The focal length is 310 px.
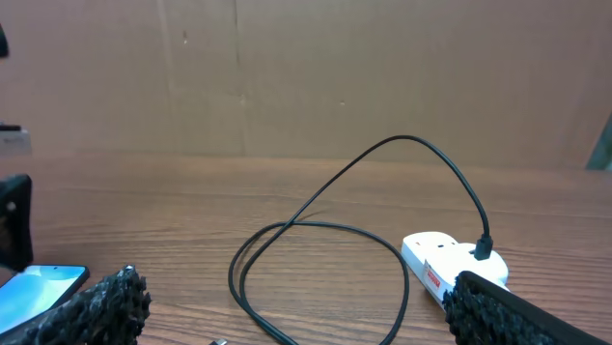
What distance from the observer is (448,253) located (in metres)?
0.299

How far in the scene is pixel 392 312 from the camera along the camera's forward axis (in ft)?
1.000

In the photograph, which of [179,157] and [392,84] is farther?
[179,157]

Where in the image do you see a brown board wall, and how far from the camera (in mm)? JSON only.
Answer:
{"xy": [305, 75], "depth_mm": 574}

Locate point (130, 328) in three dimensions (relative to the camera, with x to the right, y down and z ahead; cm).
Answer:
(-4.8, 4.3, 8.5)

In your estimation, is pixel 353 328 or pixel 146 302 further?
pixel 353 328

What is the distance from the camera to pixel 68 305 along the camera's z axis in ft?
0.217

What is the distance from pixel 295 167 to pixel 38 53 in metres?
0.547

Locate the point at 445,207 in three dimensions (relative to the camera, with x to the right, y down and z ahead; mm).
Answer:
(212, 53, 477)

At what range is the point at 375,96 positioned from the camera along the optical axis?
58.0cm

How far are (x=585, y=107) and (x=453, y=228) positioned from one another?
0.377 meters

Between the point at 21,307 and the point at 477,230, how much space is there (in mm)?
523

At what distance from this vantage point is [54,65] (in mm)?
602

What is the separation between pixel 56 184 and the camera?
21.07 inches

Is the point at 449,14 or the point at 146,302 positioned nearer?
the point at 146,302

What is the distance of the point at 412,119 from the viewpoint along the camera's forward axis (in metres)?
0.592

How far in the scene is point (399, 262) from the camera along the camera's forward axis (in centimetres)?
36.9

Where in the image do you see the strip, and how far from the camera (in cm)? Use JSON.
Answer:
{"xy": [442, 264], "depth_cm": 29.0}

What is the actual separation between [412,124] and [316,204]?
0.260 m
